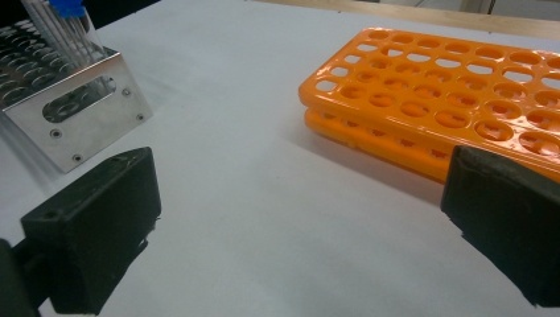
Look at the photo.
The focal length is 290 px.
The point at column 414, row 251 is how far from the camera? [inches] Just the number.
6.8
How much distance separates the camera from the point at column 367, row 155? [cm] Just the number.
23.2
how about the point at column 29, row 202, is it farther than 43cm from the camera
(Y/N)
N.
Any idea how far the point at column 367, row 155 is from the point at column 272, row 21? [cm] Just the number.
31.5
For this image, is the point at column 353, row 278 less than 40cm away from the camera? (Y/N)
Y.
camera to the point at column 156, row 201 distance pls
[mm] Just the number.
84
